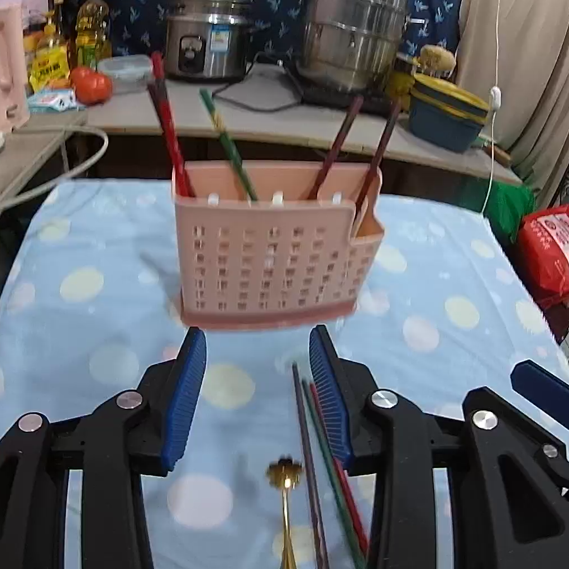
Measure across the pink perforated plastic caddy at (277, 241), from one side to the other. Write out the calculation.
Actual size ≈ 15.7 cm
Opposite edges: (277, 162), (279, 326)
Apparent size = √((279 - 277)² + (326 - 162)²) = 164 px
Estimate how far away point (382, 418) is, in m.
0.07
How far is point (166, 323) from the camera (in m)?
0.32
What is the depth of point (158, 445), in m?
0.06
